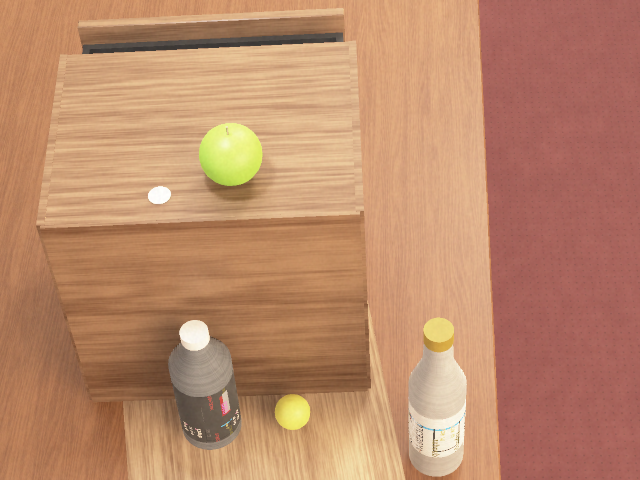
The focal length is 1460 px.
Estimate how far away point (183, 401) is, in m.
1.571
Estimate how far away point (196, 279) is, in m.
1.510
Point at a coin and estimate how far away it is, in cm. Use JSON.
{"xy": [159, 195], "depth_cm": 146.1}
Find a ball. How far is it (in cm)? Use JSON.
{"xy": [292, 411], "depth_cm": 161.8}
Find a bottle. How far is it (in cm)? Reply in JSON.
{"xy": [437, 404], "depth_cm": 149.1}
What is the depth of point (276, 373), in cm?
164.4
